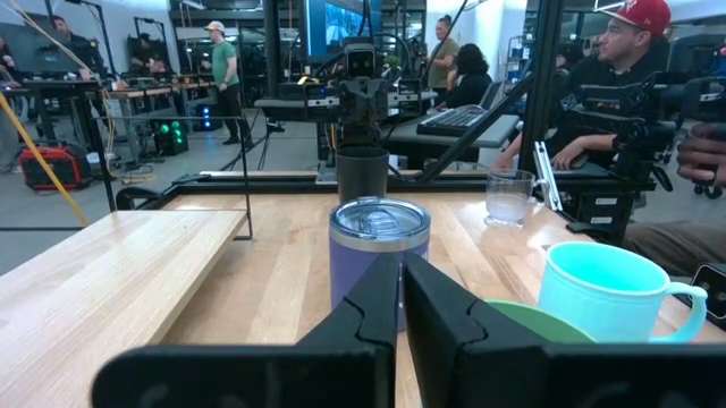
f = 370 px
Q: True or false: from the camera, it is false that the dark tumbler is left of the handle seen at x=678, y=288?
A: false
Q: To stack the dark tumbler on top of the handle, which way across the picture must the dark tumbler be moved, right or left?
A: right
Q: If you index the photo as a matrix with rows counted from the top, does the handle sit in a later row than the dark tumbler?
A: yes
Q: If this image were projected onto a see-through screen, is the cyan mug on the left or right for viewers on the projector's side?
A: right
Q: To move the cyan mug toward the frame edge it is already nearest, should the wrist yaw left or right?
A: left
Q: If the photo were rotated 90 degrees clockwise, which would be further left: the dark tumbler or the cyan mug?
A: the cyan mug
